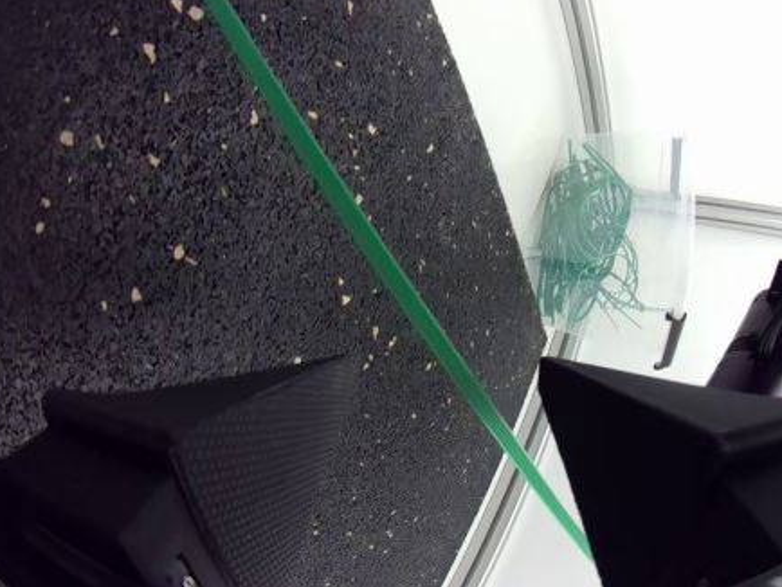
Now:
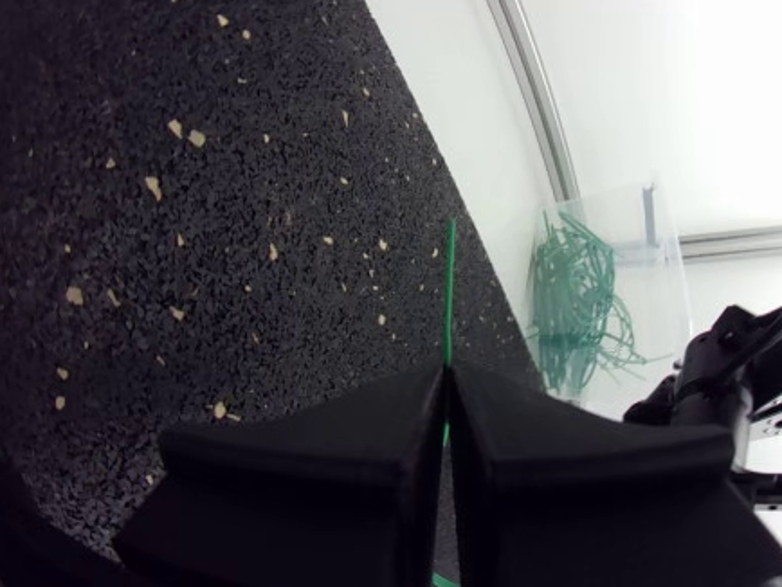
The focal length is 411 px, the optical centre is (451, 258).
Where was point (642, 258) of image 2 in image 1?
[656, 208]
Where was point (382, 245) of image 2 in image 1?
[371, 129]
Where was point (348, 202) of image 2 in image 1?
[340, 84]
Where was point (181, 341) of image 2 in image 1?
[153, 184]
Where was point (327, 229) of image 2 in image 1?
[312, 105]
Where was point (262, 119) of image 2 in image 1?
[261, 1]
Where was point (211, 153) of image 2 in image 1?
[207, 27]
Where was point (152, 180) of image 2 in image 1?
[149, 46]
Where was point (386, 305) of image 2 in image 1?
[366, 186]
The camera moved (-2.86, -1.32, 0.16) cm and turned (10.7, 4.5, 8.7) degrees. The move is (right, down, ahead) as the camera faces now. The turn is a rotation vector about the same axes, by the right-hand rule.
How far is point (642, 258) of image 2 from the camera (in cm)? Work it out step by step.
Match in image 1: (656, 208)
Lens distortion: too large to triangulate
Depth ≈ 40.7 cm
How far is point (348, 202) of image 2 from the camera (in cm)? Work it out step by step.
Match in image 1: (340, 84)
Lens distortion: too large to triangulate
Depth ≈ 17.7 cm
